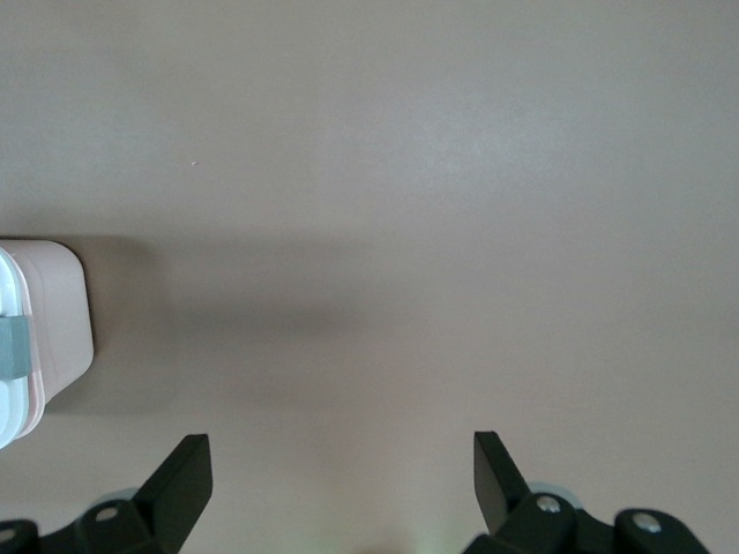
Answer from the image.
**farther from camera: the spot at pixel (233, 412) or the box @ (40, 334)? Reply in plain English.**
Of the spot at pixel (233, 412) and the box @ (40, 334), the camera is farther from the spot at pixel (233, 412).

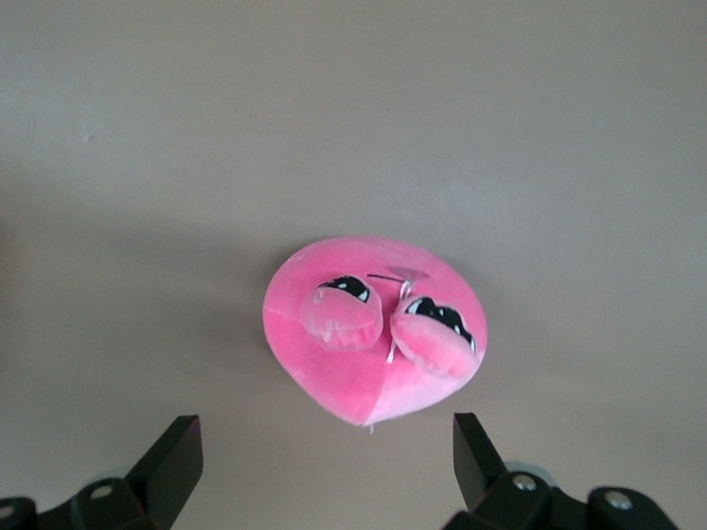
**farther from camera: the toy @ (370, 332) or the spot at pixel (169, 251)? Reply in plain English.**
Of the toy @ (370, 332) and the spot at pixel (169, 251), the camera is farther from the spot at pixel (169, 251).

